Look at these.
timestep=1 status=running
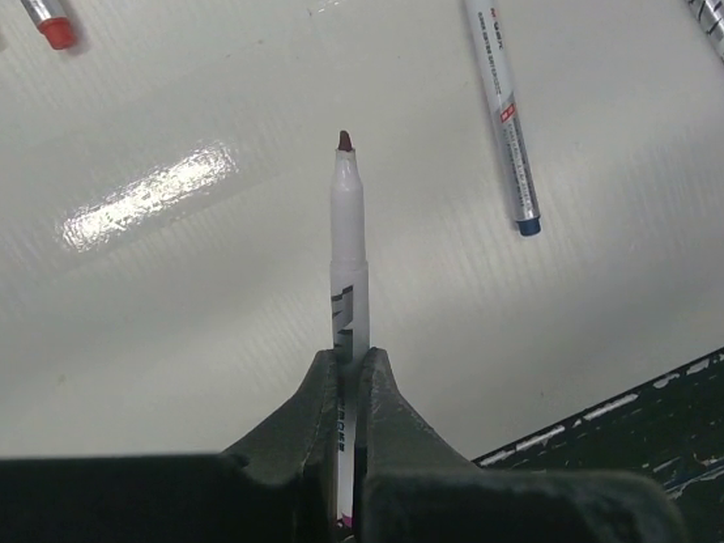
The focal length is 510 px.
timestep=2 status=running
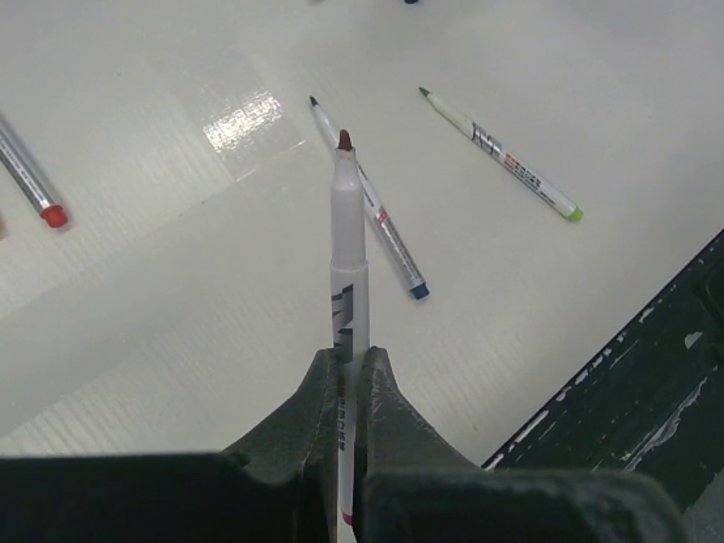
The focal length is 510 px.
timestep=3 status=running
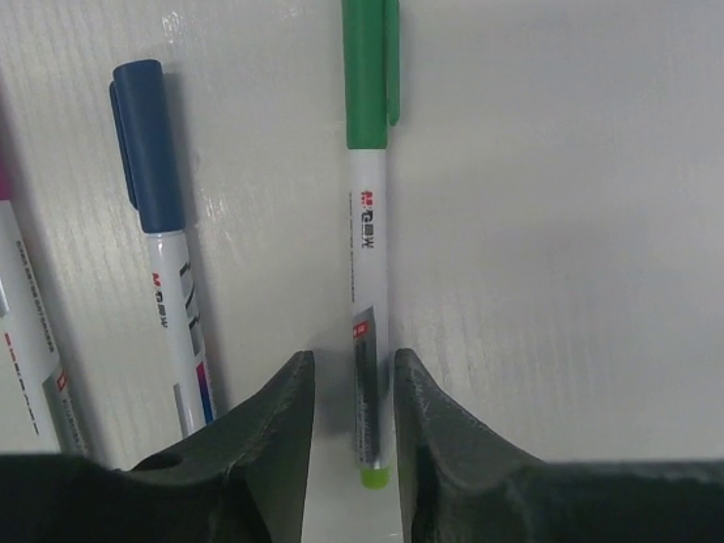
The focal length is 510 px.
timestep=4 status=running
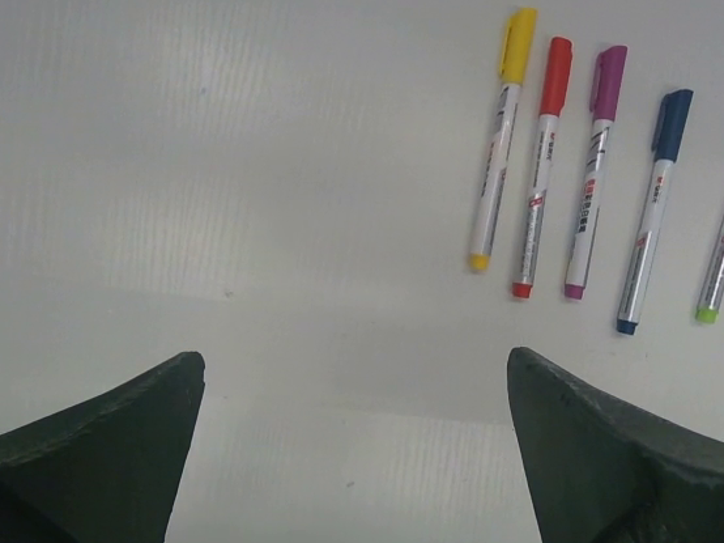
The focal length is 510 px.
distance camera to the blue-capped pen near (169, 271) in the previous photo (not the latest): 136 mm.
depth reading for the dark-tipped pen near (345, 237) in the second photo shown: 126 mm.
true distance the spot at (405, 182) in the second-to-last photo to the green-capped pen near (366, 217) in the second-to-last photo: 16 mm.
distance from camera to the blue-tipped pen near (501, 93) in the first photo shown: 197 mm.
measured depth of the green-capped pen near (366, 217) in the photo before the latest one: 138 mm.
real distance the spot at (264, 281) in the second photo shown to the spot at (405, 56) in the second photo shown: 172 mm.
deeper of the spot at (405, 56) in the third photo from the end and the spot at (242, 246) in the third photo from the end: The spot at (405, 56) in the third photo from the end.
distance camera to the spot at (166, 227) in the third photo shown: 133 mm.
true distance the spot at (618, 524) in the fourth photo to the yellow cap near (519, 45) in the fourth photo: 252 mm.
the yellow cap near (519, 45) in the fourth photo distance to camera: 266 mm.
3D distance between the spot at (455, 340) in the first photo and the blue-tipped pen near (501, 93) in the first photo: 108 mm.
